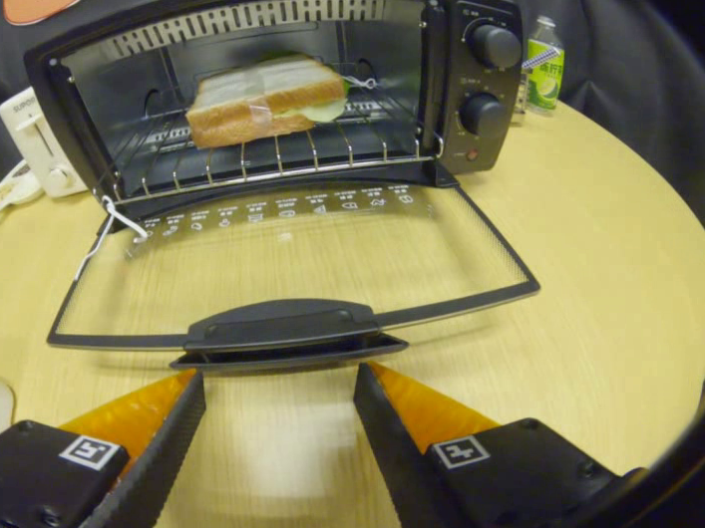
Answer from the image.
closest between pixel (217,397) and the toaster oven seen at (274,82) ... pixel (217,397)
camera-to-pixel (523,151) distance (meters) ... 0.32
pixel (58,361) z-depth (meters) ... 0.15
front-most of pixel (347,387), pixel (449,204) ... pixel (347,387)
